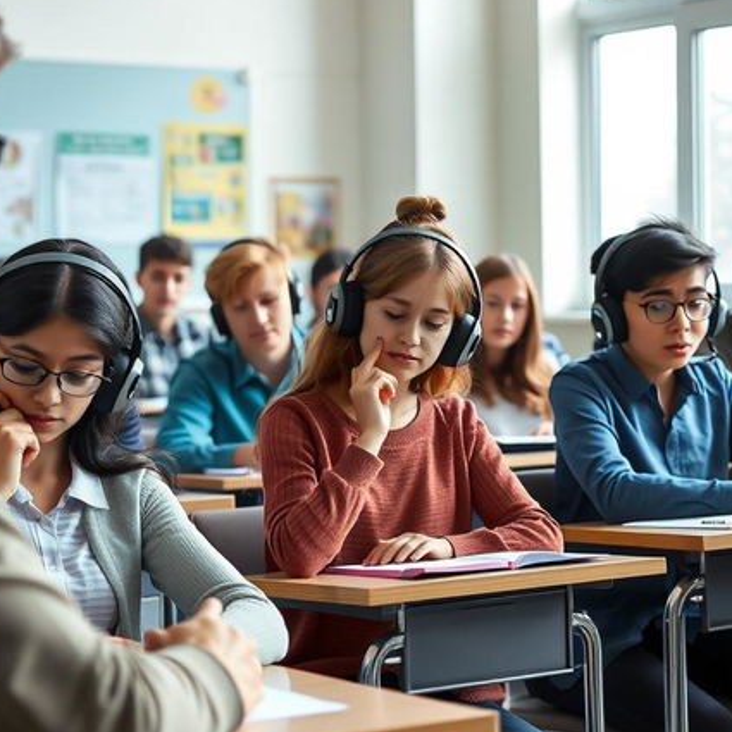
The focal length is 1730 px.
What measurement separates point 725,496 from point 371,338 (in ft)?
2.80

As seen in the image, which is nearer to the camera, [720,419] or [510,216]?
[720,419]

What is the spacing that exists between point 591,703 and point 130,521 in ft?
2.90

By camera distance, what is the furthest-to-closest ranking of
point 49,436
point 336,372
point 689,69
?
point 689,69
point 336,372
point 49,436

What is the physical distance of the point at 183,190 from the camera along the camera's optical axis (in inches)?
290

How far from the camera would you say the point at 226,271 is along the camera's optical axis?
4.81m

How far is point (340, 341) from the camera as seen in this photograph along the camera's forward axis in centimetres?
300

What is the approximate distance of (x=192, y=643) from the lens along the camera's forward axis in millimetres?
1384

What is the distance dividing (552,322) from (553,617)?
15.8ft

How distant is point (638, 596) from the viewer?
3.22m

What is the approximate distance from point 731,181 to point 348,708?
5483 millimetres

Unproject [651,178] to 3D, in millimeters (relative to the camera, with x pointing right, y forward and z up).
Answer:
(1208, 7311, 793)

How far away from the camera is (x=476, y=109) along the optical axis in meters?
7.67

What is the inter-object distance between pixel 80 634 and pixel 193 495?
9.72 ft

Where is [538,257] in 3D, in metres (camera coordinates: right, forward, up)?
(0.74, 7.45, 0.47)

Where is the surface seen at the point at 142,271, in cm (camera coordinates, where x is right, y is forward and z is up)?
(-84, 651, 36)

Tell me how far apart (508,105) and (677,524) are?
15.3 feet

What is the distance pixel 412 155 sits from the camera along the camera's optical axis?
7.54m

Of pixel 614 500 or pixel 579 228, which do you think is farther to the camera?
pixel 579 228

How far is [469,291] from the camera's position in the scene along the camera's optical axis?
3.02 m

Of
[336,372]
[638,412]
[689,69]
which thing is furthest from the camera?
[689,69]

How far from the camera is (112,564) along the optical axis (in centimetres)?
235

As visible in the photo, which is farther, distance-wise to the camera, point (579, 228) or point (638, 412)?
point (579, 228)
